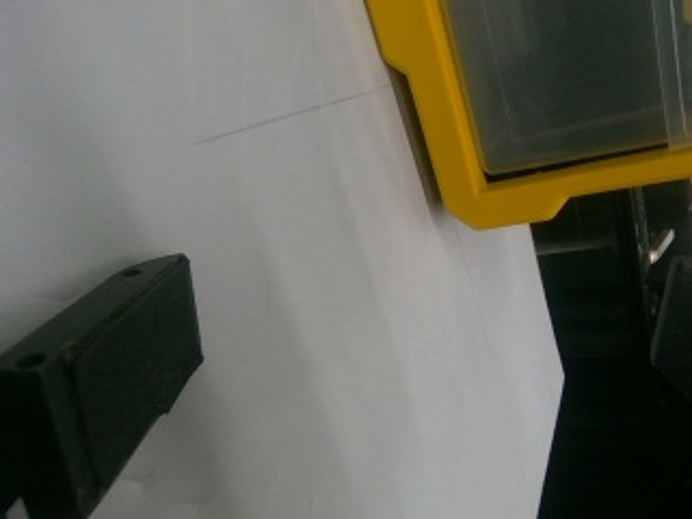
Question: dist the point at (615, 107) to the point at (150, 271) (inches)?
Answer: That's roughly 6.3 in.

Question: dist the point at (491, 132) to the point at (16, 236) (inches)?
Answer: That's roughly 6.3 in.

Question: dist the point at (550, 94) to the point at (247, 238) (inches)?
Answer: That's roughly 4.8 in.

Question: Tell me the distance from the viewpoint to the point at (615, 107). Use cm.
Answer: Close to 15.7 cm.

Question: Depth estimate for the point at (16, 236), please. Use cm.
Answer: I'd estimate 8.1 cm.

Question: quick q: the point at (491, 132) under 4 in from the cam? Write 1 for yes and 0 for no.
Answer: 0

